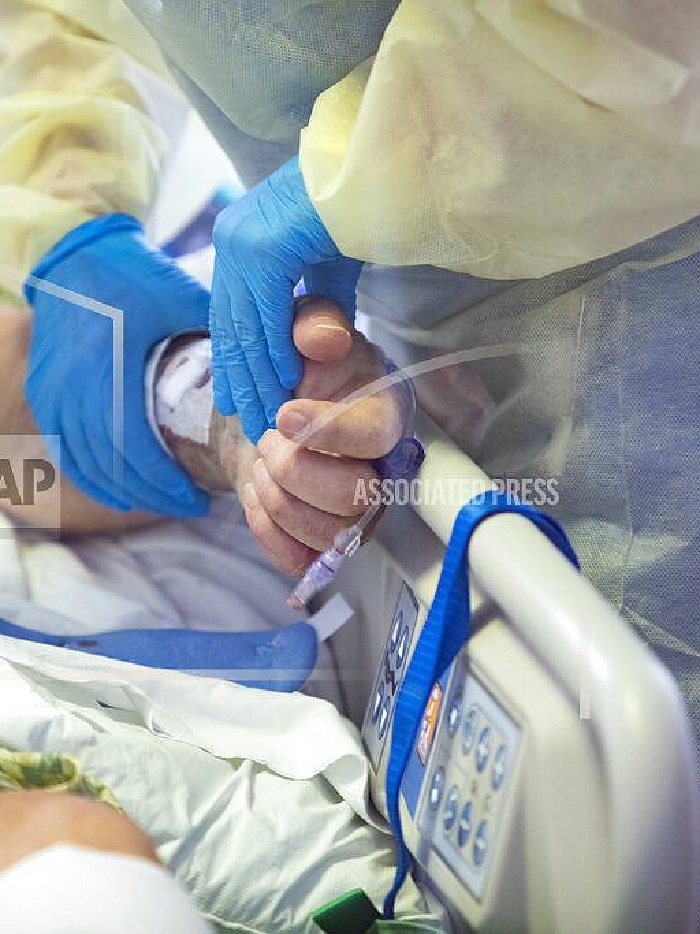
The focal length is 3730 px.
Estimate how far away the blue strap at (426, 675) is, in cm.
199.8
